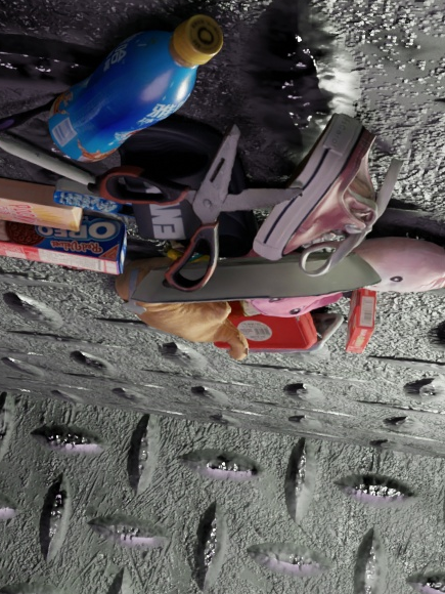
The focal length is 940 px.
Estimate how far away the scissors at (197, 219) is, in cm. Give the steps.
Edges: (140, 228), (239, 131)
Real span parallel to the image plane ≈ 12.5 cm
Apparent span = √((239 - 140)² + (228 - 131)²) = 139 px
Distance = focal length · real span / apparent span = 940 · 12.5 / 139 = 84.5 cm
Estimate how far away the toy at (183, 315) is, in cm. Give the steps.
Edges: (126, 266), (246, 358)
Real span parallel to the image plane ≈ 21.1 cm
Apparent span = √((246 - 126)² + (358 - 266)²) = 151 px
Distance = focal length · real span / apparent span = 940 · 21.1 / 151 = 131.4 cm
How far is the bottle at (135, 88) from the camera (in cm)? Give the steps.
Edges: (56, 148), (216, 21)
Real span parallel to the image plane ≈ 15.6 cm
Apparent span = √((216 - 56)² + (148 - 21)²) = 204 px
Distance = focal length · real span / apparent span = 940 · 15.6 / 204 = 71.9 cm
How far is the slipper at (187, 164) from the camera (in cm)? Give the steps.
Edges: (183, 115), (183, 244)
Real span parallel to the image plane ≈ 12.7 cm
Apparent span = 244 - 115 = 129 px
Distance = focal length · real span / apparent span = 940 · 12.7 / 129 = 92.5 cm
